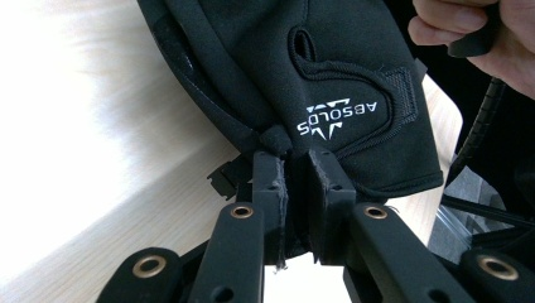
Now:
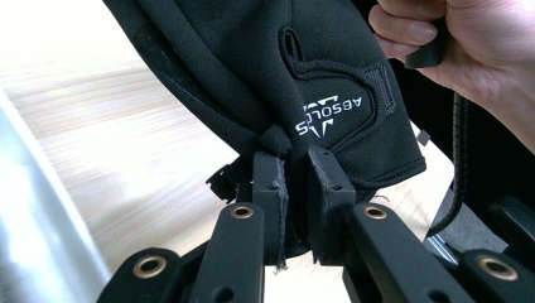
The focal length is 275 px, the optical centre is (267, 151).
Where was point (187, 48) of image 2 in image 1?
moved
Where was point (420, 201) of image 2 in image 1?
hidden
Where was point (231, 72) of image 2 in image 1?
moved
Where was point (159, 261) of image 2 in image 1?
on the gripper
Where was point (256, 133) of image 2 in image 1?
moved
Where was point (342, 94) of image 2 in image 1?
moved
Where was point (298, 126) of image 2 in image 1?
moved
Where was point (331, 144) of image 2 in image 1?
moved
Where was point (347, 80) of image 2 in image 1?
moved
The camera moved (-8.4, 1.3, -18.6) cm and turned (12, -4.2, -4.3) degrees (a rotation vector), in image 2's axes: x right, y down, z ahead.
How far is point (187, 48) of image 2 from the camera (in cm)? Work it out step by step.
In image 1: it moved, so can't triangulate
Estimated depth ~ 9.2 cm
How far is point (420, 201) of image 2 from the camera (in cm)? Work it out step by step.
In image 1: hidden, so can't triangulate
Estimated depth ~ 40.1 cm
